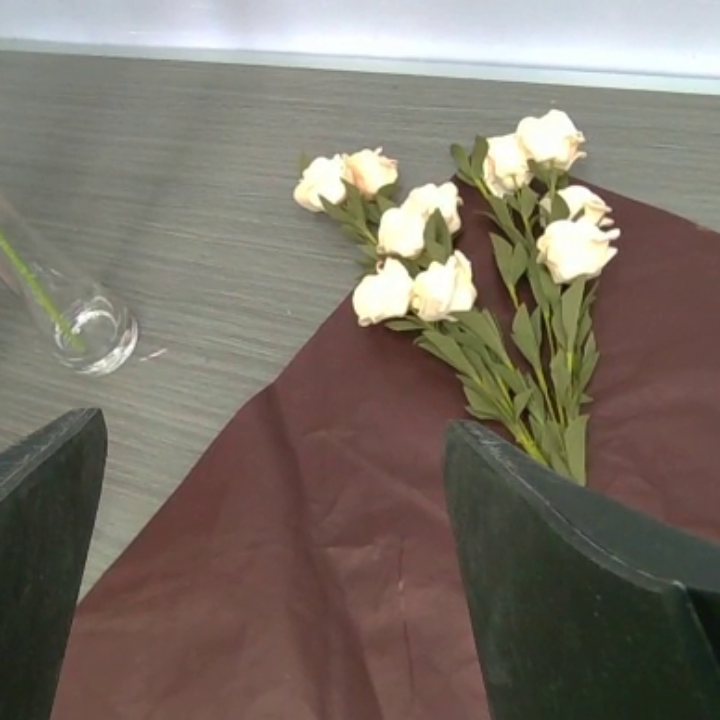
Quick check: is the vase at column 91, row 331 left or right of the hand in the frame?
left
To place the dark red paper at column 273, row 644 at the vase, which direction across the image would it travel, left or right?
left
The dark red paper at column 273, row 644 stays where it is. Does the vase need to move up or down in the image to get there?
down
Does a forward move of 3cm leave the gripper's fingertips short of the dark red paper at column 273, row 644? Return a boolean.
true
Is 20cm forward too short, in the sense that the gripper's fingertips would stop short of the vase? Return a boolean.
true
